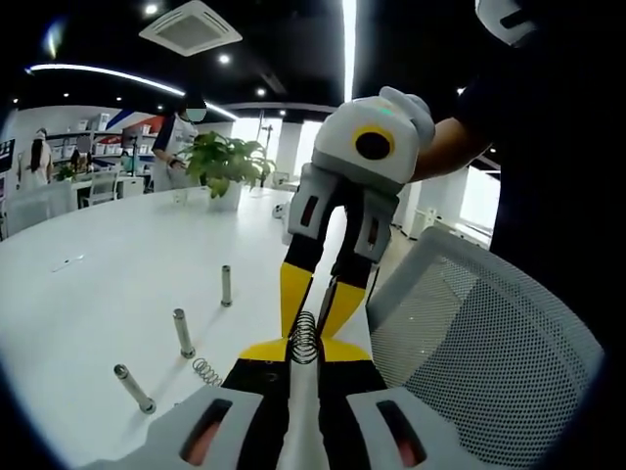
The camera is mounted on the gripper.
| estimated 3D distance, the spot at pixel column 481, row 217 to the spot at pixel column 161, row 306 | 557 cm |
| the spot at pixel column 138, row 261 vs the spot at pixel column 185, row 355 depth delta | 14 cm |
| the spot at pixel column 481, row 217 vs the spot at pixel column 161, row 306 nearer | the spot at pixel column 161, row 306 |
